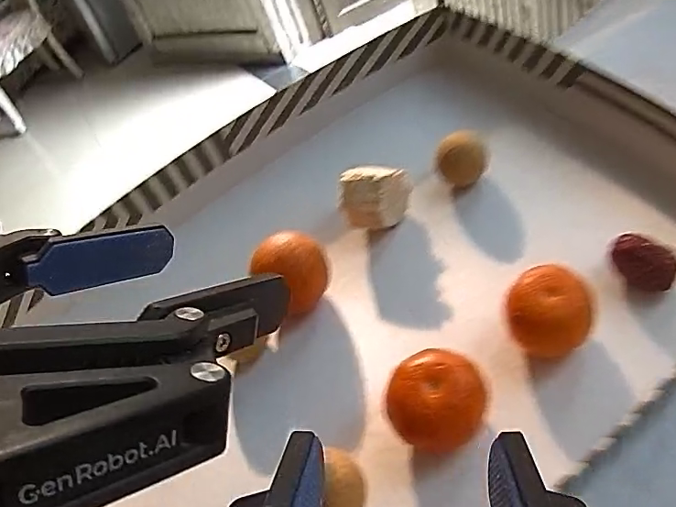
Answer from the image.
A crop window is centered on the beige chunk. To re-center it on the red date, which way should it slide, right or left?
Right
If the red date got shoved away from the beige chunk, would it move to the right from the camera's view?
Yes
